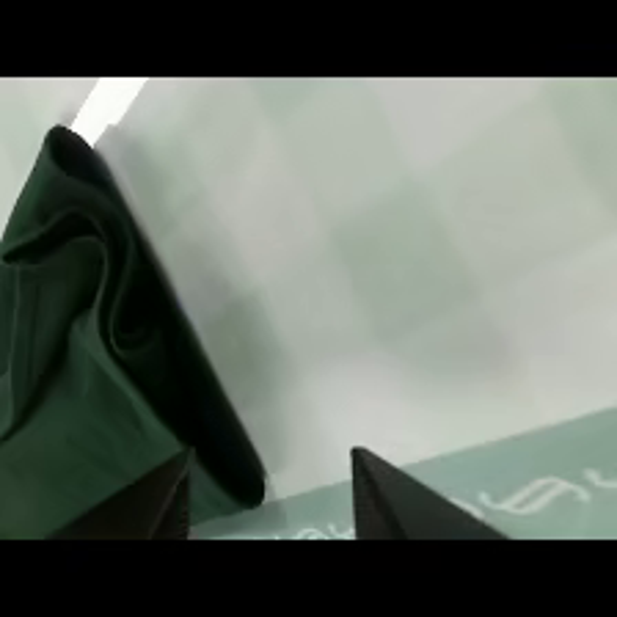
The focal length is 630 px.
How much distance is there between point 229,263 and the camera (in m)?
0.269

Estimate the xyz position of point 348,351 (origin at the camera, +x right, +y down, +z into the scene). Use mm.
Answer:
(31, 3, 242)

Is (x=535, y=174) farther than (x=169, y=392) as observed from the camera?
No

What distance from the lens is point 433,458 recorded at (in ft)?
0.759

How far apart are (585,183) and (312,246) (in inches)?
3.80

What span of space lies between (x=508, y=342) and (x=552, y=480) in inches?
1.86

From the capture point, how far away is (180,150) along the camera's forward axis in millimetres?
267

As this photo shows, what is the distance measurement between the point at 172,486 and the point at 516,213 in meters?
0.125

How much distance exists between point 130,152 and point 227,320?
0.089 metres

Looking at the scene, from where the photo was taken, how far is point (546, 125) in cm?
17.3

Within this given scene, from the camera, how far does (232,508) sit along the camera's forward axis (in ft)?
1.001

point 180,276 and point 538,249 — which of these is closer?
point 538,249

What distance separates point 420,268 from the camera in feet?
0.695

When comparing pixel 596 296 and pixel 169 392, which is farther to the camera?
pixel 169 392

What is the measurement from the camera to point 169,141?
0.270 metres

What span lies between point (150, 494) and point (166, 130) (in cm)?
17.2

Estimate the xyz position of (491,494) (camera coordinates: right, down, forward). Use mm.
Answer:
(78, 53, 220)

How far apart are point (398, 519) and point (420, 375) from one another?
0.084 meters

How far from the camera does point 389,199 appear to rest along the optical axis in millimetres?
212

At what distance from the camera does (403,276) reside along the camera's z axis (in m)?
0.217

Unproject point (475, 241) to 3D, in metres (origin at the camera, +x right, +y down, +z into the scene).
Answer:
(0.064, -0.032, 0.196)
